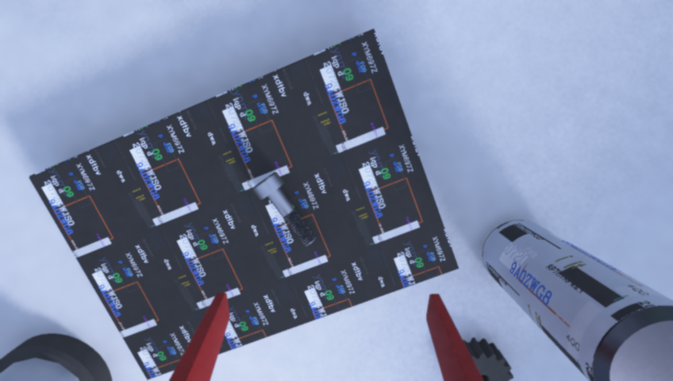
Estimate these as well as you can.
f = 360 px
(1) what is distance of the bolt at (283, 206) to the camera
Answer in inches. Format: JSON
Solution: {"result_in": 9.0}
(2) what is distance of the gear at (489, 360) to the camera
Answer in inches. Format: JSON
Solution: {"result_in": 11.0}
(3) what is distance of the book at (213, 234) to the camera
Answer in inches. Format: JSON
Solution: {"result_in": 9.8}
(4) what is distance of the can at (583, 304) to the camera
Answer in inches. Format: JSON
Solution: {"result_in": 6.7}
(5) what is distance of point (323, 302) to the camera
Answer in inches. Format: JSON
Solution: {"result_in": 10.2}
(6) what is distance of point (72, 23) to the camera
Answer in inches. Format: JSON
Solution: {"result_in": 9.9}
